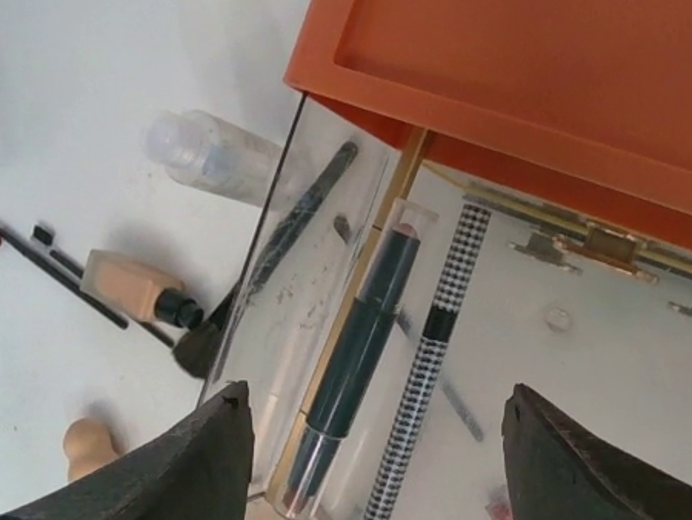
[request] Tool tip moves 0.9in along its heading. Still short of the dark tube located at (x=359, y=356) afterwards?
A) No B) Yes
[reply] B
